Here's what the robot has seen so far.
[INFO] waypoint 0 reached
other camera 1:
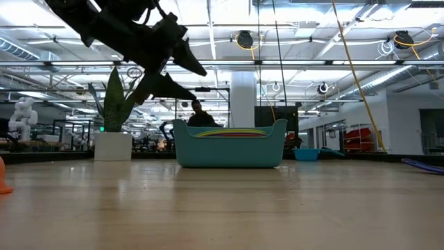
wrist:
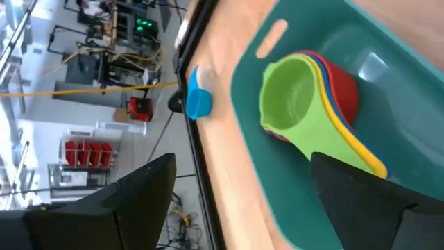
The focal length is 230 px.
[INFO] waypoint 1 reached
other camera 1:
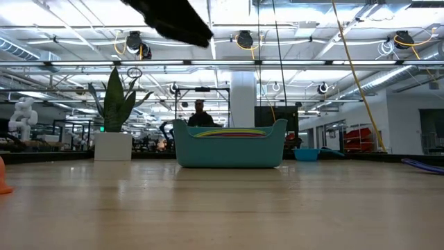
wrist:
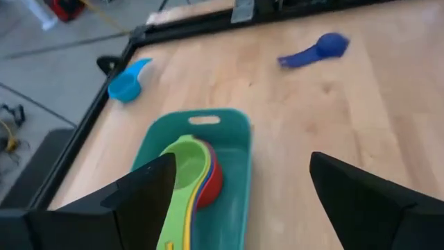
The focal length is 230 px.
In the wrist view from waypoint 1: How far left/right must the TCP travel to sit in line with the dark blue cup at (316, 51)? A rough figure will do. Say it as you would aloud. Sixteen centimetres to the right
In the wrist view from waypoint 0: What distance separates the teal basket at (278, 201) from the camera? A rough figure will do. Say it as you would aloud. Twenty centimetres
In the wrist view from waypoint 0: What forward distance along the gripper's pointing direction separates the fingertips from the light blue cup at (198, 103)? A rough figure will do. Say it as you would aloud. Thirty-seven centimetres
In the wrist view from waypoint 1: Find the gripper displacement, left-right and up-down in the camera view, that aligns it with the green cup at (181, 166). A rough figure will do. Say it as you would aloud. Seven centimetres to the left, ten centimetres down
